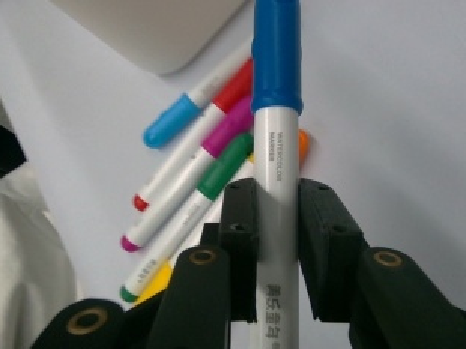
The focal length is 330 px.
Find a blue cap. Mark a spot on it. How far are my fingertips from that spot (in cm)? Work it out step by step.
Where the fingertips would meet: at (268, 199), depth ≈ 11.2 cm
Blue cap: at (277, 24), depth ≈ 9.5 cm
Ahead = object depth − fingertip depth = 9.5 − 11.2 = -1.7 cm
Right of the fingertips ≈ 0.1 cm
Down from the fingertips ≈ -5.2 cm
Straight-line distance = √(ahead² + right² + down²) = √((-1.7)² + 0.1² + (-5.2)²) = 5.5 cm
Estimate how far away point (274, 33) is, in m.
0.10
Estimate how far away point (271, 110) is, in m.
0.09
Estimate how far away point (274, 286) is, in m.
0.09
